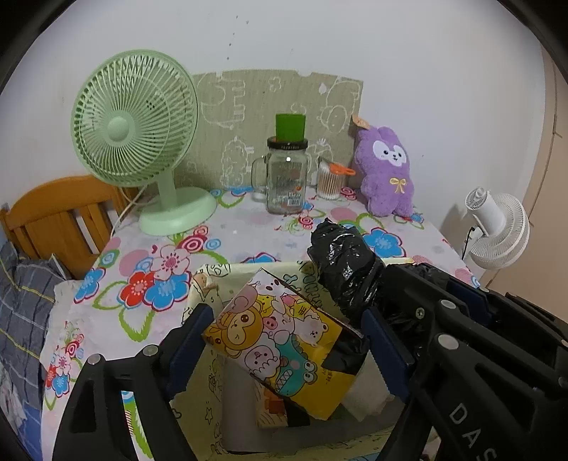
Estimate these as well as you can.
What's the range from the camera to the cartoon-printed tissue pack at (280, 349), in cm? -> Estimated at 9.1 cm.
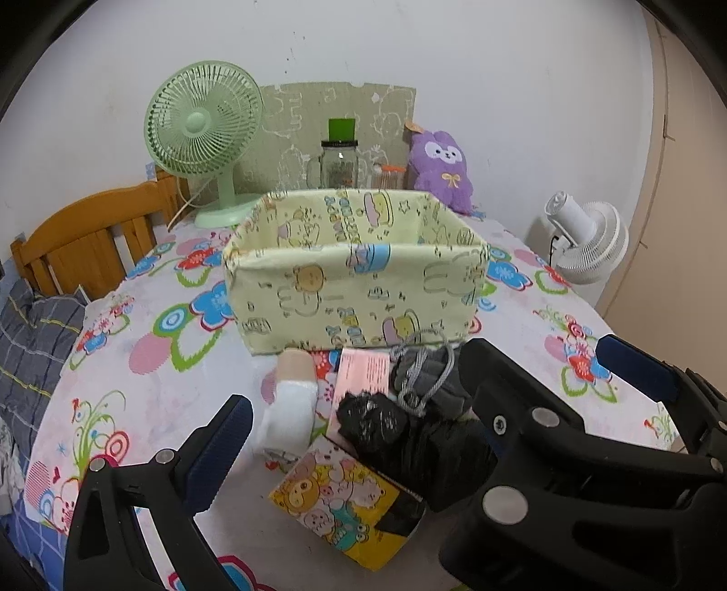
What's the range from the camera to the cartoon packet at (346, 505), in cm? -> Estimated at 11.7 cm.
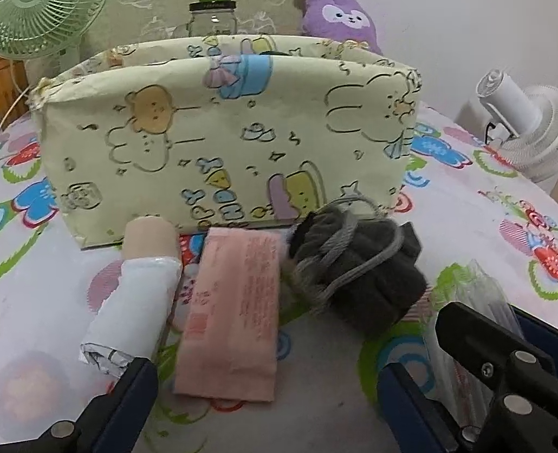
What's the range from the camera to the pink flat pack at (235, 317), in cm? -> Estimated at 13.2 cm.
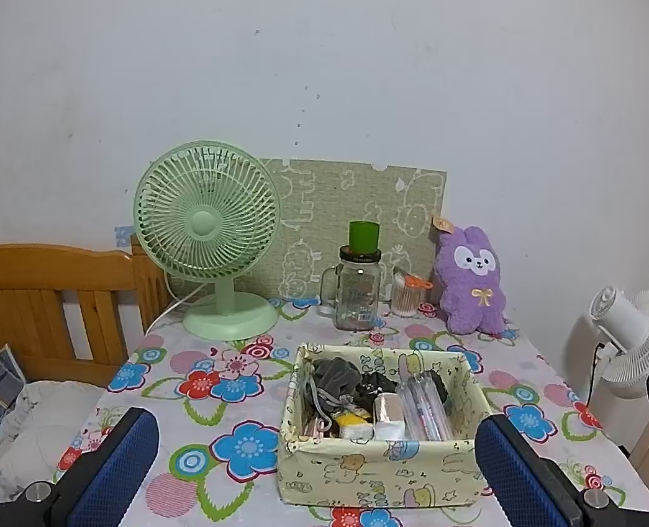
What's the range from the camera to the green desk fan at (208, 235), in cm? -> Estimated at 51.2 cm.
